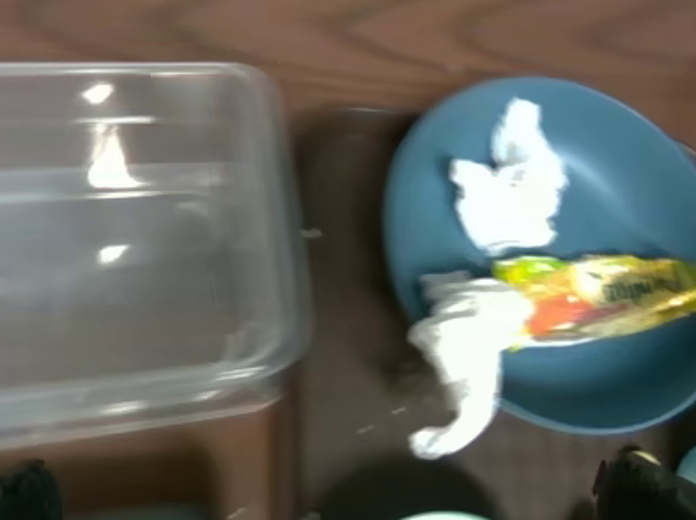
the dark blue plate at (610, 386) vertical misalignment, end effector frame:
11.9 centimeters down
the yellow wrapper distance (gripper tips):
29.1 centimeters
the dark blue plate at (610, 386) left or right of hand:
Right
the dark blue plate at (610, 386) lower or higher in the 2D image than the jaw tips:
Higher
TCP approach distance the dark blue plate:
19.0 centimeters
